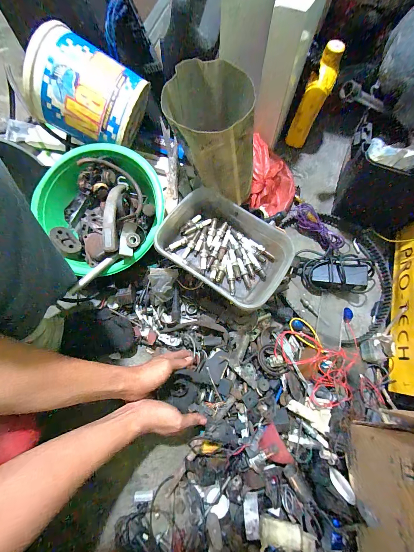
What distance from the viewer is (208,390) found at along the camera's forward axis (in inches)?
18.50

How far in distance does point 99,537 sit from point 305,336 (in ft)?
1.732

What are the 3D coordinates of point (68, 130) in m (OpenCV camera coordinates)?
(-0.289, -0.303, 0.516)

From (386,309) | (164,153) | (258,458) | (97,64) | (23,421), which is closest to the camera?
(23,421)

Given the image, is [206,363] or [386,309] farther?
[386,309]

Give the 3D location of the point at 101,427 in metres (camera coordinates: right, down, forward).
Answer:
(-0.160, 0.229, 0.373)

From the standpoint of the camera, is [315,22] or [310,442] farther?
[315,22]

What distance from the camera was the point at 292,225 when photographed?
24.79 inches

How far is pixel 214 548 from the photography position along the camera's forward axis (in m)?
0.409

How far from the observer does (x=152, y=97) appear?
53.6cm

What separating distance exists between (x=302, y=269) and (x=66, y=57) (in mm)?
638

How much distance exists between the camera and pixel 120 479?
47.1cm

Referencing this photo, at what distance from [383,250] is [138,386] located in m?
0.621

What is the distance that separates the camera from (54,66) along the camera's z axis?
17.42 inches

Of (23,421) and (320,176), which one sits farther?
(320,176)

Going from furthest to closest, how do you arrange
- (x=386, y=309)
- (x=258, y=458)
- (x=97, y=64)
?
(x=386, y=309)
(x=97, y=64)
(x=258, y=458)

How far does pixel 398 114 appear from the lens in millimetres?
498

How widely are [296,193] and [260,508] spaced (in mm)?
684

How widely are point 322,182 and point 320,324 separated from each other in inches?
15.13

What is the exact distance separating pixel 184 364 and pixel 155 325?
0.435 ft

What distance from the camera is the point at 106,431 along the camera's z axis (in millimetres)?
372

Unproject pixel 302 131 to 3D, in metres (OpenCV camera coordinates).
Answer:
(0.257, -0.387, 0.663)

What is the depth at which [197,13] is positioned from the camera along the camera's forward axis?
48.5 centimetres
